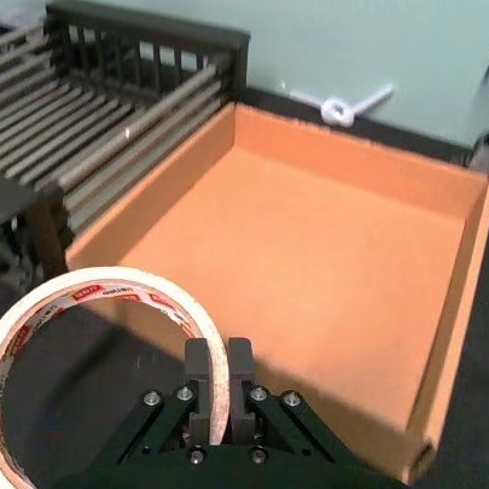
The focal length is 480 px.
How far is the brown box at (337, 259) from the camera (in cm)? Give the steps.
Real span ≈ 20.8 cm
Edge pixels: (174, 152), (461, 341)
Span in pixels = √((461 − 174)² + (341 − 152)²) = 344 px
Distance from the camera = focal length × real span / span in pixels = 480 × 20.8 / 344 = 29.0 cm
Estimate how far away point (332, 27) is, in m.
0.422
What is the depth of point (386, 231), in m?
0.330
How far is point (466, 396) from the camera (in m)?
0.238
